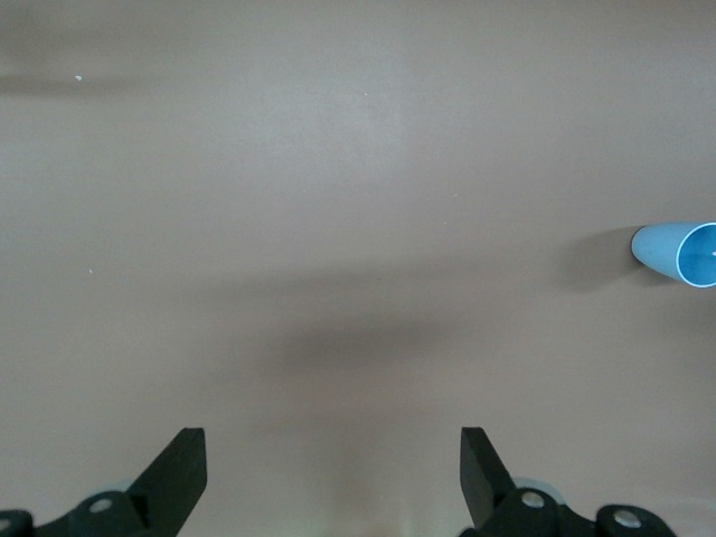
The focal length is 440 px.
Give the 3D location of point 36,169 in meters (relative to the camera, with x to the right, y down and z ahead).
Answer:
(-0.415, -0.133, 0.549)

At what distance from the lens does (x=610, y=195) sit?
23.12 inches

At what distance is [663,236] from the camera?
555mm

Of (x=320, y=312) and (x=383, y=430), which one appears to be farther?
(x=383, y=430)

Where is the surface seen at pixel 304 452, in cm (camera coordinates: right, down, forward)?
(-8.7, 27.5, 66.3)

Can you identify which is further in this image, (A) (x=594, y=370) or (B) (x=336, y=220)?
(A) (x=594, y=370)

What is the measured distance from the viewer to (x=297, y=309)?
0.608 meters

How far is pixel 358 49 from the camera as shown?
1.742 feet

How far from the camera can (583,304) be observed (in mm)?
624

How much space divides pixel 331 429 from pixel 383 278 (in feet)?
0.810

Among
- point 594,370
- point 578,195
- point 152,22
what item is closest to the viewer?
point 152,22

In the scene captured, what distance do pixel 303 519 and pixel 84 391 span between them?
15.31 inches

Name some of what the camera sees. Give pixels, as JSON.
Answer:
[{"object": "cup", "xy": [678, 253]}]

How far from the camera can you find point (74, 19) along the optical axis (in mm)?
511

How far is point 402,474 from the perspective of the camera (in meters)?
0.679

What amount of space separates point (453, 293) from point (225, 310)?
12.61 inches

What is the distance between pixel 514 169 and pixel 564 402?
36.3 centimetres

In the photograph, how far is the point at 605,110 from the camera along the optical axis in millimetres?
560
